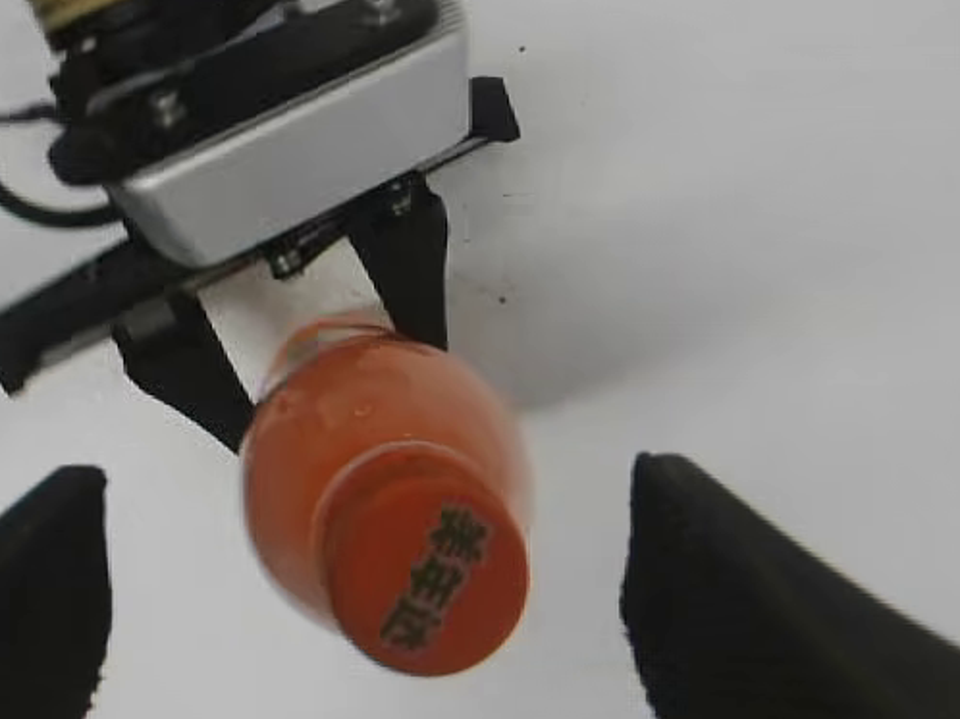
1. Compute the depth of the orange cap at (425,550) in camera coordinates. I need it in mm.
Roughly 134 mm
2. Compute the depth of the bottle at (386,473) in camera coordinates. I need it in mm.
Roughly 140 mm
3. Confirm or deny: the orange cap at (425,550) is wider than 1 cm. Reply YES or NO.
YES
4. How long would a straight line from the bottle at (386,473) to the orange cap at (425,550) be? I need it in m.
Roughly 0.013 m
